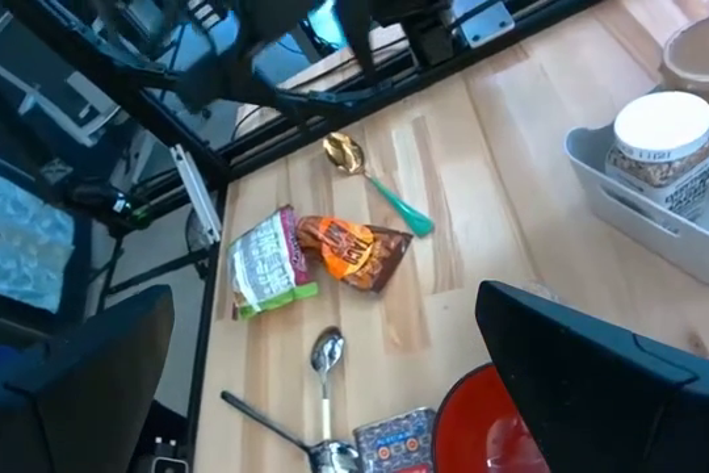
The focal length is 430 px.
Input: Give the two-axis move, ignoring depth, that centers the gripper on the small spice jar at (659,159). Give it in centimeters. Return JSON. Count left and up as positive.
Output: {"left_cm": -20.5, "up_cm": 0.8}
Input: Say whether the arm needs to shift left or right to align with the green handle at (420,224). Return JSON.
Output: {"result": "right"}
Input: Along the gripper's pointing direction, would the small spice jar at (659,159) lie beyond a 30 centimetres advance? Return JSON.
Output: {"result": false}
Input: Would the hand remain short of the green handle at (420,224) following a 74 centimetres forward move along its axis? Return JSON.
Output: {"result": false}
